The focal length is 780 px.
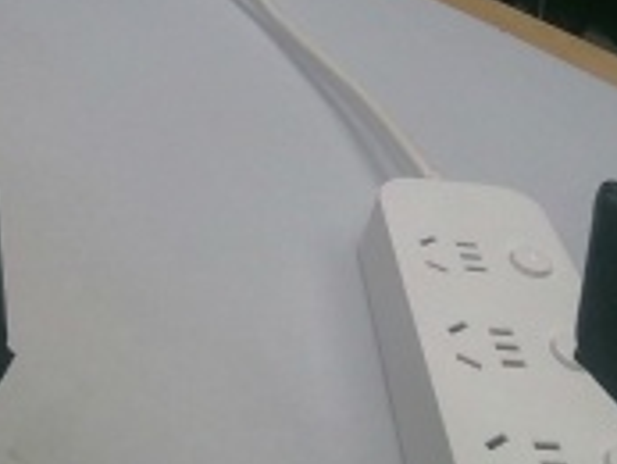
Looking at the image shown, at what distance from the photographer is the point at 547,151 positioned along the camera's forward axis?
16.40 inches

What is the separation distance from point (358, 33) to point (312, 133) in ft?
0.432

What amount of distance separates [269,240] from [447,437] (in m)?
0.121

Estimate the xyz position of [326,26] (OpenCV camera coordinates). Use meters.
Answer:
(0.010, -0.130, 0.486)

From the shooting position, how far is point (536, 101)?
1.508 ft

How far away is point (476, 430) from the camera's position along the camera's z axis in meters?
0.222

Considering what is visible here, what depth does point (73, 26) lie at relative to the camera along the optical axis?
1.380 ft

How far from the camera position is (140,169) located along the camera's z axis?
0.331 meters

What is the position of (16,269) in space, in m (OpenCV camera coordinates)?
(-0.105, 0.014, 0.270)

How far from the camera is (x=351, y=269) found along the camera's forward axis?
311 millimetres

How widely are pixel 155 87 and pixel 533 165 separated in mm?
194

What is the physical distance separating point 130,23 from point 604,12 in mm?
1750

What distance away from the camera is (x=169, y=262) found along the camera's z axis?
0.955ft

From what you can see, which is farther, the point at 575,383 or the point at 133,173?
the point at 133,173

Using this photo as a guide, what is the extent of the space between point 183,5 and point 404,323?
294 mm

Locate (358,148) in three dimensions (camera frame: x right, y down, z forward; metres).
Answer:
(0.023, -0.041, 0.381)

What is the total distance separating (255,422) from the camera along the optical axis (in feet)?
0.804

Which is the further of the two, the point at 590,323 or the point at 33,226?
the point at 33,226

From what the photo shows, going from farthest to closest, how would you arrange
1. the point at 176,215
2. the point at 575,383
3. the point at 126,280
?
1. the point at 176,215
2. the point at 126,280
3. the point at 575,383

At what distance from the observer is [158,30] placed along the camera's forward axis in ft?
1.430

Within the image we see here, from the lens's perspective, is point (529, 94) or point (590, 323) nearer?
point (590, 323)

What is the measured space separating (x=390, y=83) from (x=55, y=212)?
0.717 ft

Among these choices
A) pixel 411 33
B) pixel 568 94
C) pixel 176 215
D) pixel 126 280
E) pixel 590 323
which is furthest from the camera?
pixel 411 33
